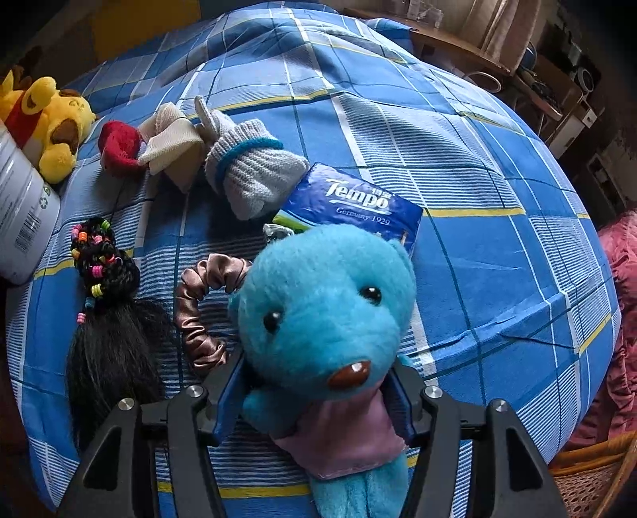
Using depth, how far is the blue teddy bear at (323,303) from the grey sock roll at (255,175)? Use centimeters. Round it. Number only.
9
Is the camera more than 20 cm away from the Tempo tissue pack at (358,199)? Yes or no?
no
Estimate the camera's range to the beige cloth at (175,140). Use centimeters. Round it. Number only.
13
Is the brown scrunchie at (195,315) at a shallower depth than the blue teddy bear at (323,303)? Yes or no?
no
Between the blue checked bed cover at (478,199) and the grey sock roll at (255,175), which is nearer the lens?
grey sock roll
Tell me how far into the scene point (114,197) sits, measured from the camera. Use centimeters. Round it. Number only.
16
